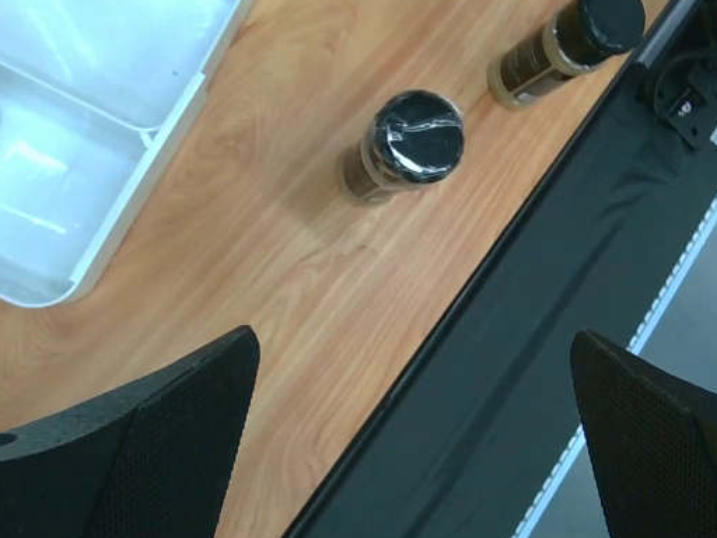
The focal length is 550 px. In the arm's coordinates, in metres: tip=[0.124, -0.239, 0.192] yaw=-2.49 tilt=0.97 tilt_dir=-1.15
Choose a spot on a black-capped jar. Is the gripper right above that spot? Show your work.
Black-capped jar: pixel (598, 25)
Spot straight below the gripper: (316, 322)
Gap right in the image: about 0.123 m
Gap up in the image: about 0.149 m
Image right, in the arm's axes = (cos(yaw), sin(yaw)) = (cos(-2.49), sin(-2.49)) = (-0.795, -0.606)
Image up, in the arm's axes = (-sin(yaw), cos(yaw)) = (0.606, -0.795)
Move = gap right * image right + gap up * image up = 0.123 * (-0.795, -0.606) + 0.149 * (0.606, -0.795) = (-0.007, -0.193) m
New position = tip + move = (0.124, -0.239) + (-0.007, -0.193) = (0.117, -0.432) m
Length of the move = sqrt((-0.007)^2 + (-0.193)^2) = 0.193 m
Lined up (within 0.02 m)? 0.193 >= 0.02, so no
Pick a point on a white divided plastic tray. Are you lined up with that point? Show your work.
White divided plastic tray: pixel (94, 49)
Spot straight below the gripper: (316, 322)
Gap right in the image: about -0.121 m
Gap up in the image: about 0.144 m
Image right, in the arm's axes = (cos(yaw), sin(yaw)) = (cos(-2.49), sin(-2.49)) = (-0.795, -0.606)
Image up, in the arm's axes = (-sin(yaw), cos(yaw)) = (0.606, -0.795)
Move = gap right * image right + gap up * image up = -0.121 * (-0.795, -0.606) + 0.144 * (0.606, -0.795) = (0.183, -0.041) m
New position = tip + move = (0.124, -0.239) + (0.183, -0.041) = (0.307, -0.280) m
Length of the move = sqrt(0.183^2 + (-0.041)^2) = 0.188 m
Lined up (within 0.02 m)? 0.188 >= 0.02, so no
